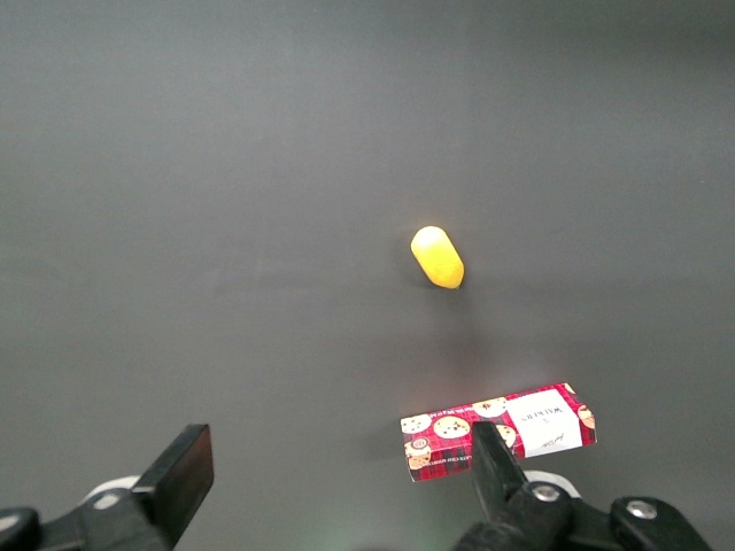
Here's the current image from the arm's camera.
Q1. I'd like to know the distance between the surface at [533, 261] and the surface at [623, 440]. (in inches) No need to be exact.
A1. roughly 12 in

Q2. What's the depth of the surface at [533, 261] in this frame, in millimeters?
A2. roughly 583 mm

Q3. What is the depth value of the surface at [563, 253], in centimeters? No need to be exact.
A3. roughly 58 cm

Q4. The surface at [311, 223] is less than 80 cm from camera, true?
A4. yes

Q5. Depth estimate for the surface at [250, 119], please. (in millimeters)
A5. roughly 541 mm

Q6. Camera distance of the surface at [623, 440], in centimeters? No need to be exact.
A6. roughly 64 cm

